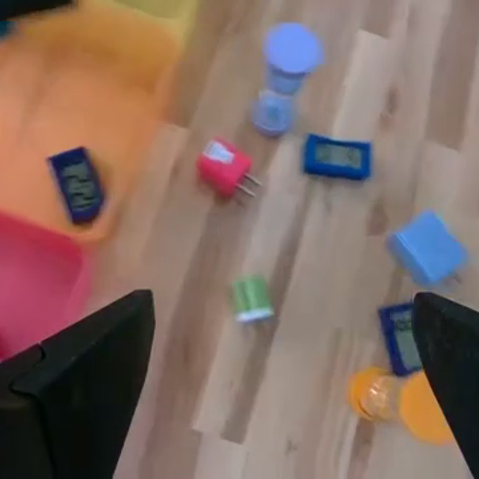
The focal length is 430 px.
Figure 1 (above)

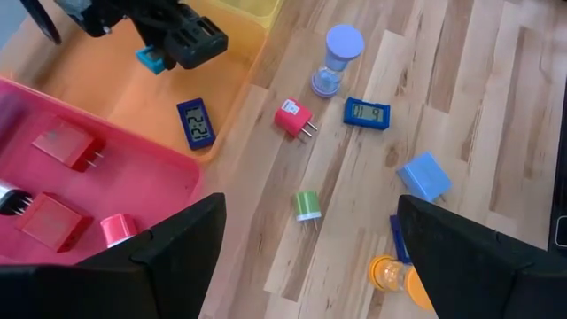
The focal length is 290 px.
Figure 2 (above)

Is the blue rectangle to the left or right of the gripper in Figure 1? right
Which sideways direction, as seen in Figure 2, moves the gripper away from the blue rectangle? right
